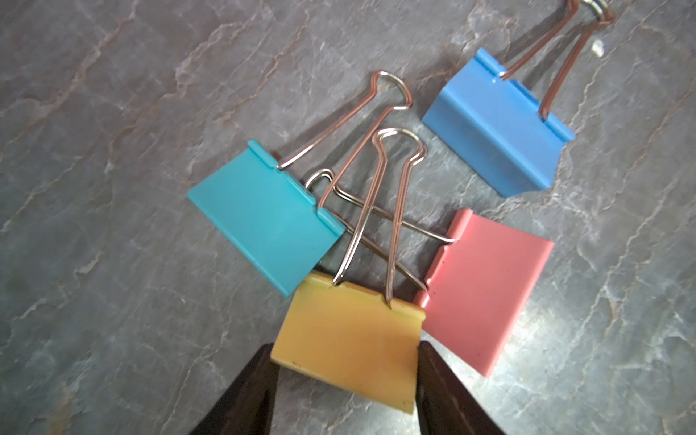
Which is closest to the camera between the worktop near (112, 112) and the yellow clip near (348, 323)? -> yellow clip
